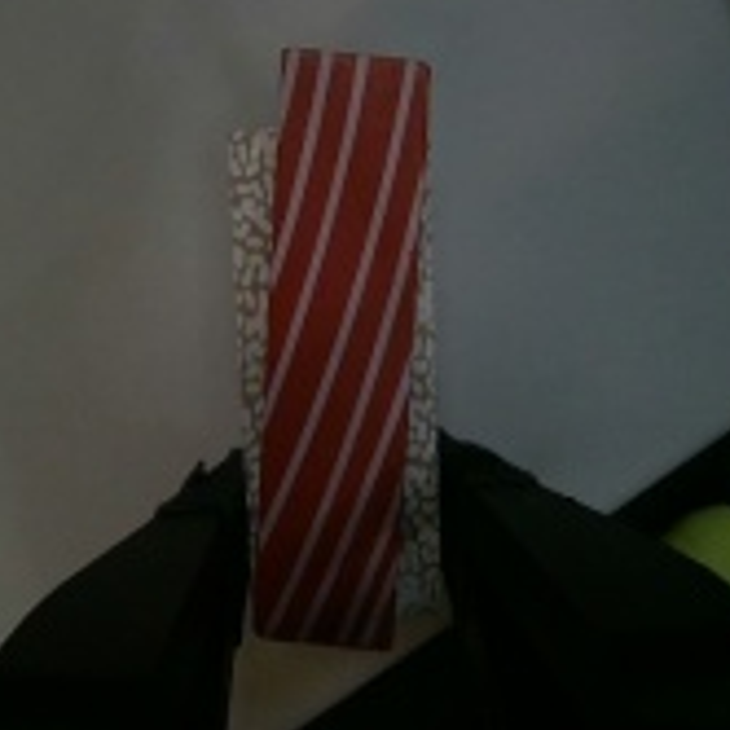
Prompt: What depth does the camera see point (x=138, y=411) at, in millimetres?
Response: 152 millimetres.

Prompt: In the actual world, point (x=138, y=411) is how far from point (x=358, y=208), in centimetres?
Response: 6.6 centimetres.

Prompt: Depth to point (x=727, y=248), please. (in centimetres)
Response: 15.3 centimetres.

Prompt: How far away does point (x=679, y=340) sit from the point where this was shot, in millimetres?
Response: 155 millimetres.

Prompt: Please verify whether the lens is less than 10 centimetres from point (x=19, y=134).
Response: No.

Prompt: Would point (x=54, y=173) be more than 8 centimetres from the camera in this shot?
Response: Yes.

